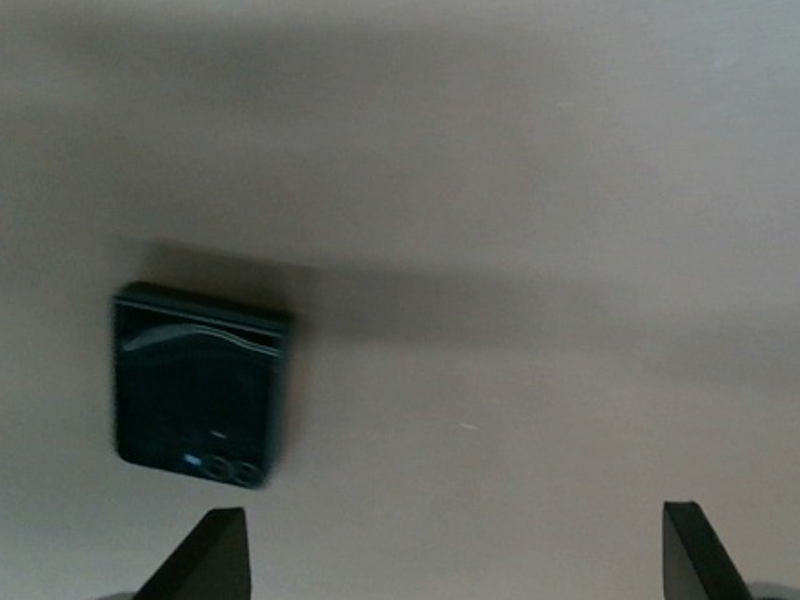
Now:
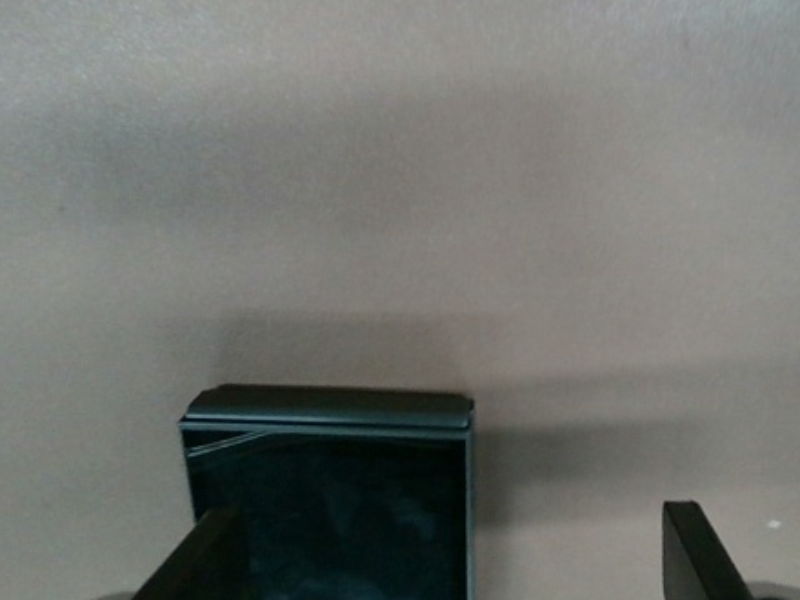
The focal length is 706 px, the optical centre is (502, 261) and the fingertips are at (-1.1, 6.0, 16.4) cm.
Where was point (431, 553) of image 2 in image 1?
[252, 404]
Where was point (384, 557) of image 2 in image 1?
[224, 401]
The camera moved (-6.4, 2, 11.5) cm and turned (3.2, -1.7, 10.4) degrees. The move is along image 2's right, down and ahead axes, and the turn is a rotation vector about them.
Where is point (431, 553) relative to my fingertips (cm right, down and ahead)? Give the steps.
In image 1: (252, 404)
Lens distortion: small
With the camera's turn undone = (252, 404) rotated by (-3.2, 1.7, -10.4) degrees = (305, 485)
Parallax in x = 305 - 431 = -126 px
Pixels from centre = 305 - 502 = -197 px
Depth = (focal length * move right - pixels from centre * move ahead) / parallax = (706 * (-6.4) - (-197) * 11.5) / (-126) = (-4518.4 - (-2265.5)) / (-126) = -2252.9 / (-126) = 17.9 cm
Right of the camera = (x - centre x) * depth / focal length = (431 - 502) * 17.9 / 706 = -1.8 cm
Down from the camera = (y - centre y) * depth / focal length = (553 - 261) * 17.9 / 706 = 7.4 cm
Offset = (right, down, depth) - fingertips = (-1.8, 7.4, 17.9) - (-1.1, 6.0, 16.4) = (-0.7, 1.4, 1.5) cm
Between the fingers? maybe
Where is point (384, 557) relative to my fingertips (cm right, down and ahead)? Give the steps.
In image 1: (224, 401)
Lens distortion: small
With the camera's turn undone = (224, 401) rotated by (-3.2, 1.7, -10.4) degrees = (277, 487)
Parallax in x = 277 - 384 = -107 px
Pixels from centre = 277 - 502 = -225 px
Depth = (focal length * move right - pixels from centre * move ahead) / parallax = (706 * (-6.4) - (-225) * 11.5) / (-107) = (-4518.4 - (-2587.5)) / (-107) = -1930.9 / (-107) = 18.0 cm
Right of the camera = (x - centre x) * depth / focal length = (384 - 502) * 18.0 / 706 = -3.0 cm
Down from the camera = (y - centre y) * depth / focal length = (557 - 261) * 18.0 / 706 = 7.5 cm
Offset = (right, down, depth) - fingertips = (-3.0, 7.5, 18.0) - (-1.1, 6.0, 16.4) = (-1.9, 1.5, 1.6) cm
Between the fingers? maybe
